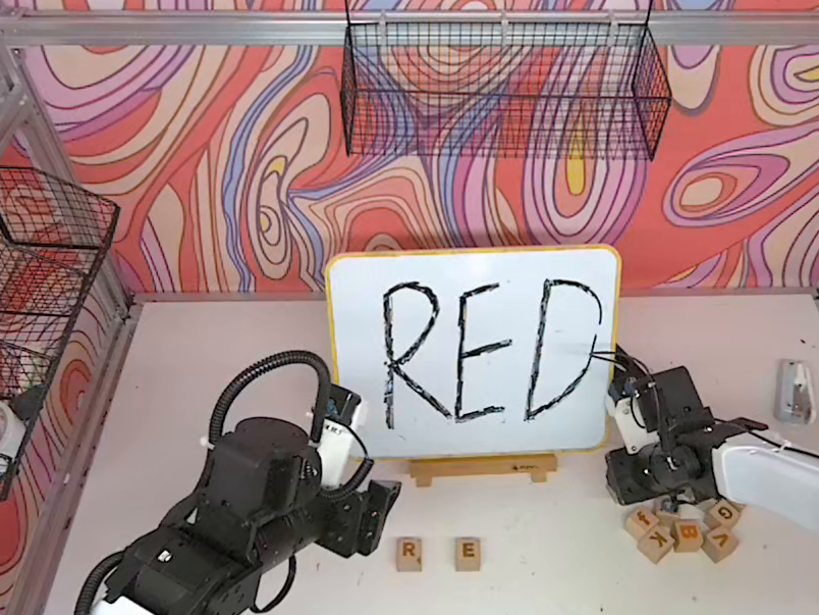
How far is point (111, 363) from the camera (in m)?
1.188
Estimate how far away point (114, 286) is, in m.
1.210
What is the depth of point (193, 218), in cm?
114.6
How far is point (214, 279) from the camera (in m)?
1.239
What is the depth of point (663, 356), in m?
1.127
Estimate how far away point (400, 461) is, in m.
0.968
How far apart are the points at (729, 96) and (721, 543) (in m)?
0.594
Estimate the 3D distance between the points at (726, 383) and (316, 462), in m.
0.667
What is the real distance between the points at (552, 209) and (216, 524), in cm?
76.9
